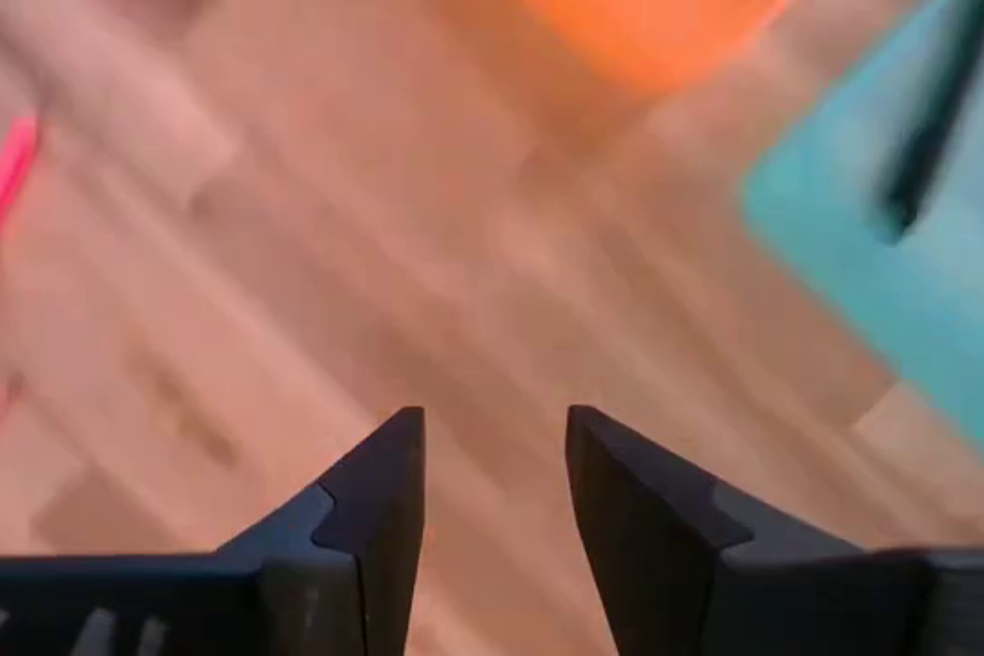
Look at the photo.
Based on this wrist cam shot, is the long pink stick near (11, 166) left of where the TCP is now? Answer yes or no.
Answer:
yes
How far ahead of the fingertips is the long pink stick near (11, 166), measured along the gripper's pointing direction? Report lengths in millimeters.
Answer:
roughly 150 millimeters
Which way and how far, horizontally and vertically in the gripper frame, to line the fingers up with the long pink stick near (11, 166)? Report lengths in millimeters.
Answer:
189 millimeters to the left, 34 millimeters up
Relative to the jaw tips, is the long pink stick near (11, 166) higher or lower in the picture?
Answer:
higher
